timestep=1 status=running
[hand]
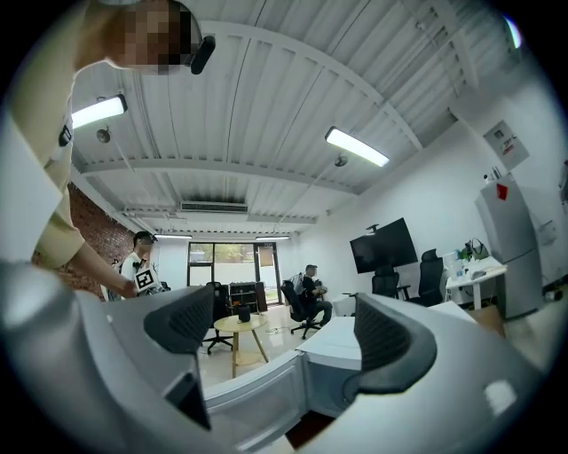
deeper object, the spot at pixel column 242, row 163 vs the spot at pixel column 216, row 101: the spot at pixel column 242, row 163
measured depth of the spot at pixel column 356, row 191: 3.2m
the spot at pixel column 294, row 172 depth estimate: 2.6m
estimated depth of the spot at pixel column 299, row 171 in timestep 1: 2.6m
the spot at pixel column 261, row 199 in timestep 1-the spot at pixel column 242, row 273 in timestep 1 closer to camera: the spot at pixel column 261, row 199 in timestep 1
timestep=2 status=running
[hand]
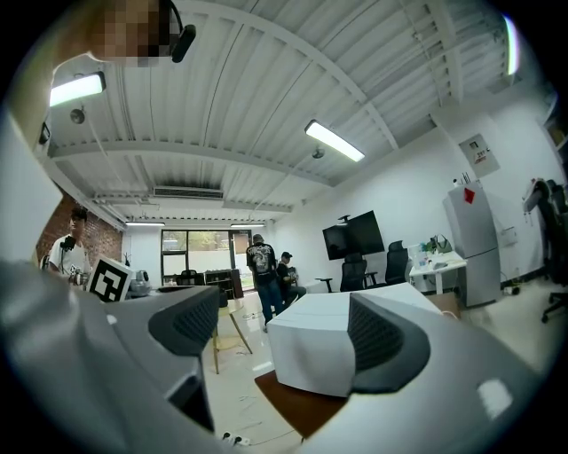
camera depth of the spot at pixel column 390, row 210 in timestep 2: 2.2m
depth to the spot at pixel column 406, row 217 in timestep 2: 2.0m
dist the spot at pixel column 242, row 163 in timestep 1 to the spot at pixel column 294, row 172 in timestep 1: 1.0m
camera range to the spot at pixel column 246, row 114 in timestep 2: 1.6m
